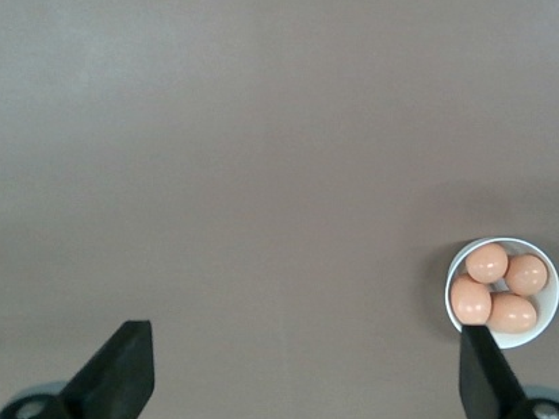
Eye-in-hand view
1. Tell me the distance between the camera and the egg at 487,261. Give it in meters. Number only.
0.530
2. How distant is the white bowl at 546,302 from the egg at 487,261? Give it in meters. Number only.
0.087
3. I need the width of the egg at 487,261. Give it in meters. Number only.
0.044
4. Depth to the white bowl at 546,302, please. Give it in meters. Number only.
0.553
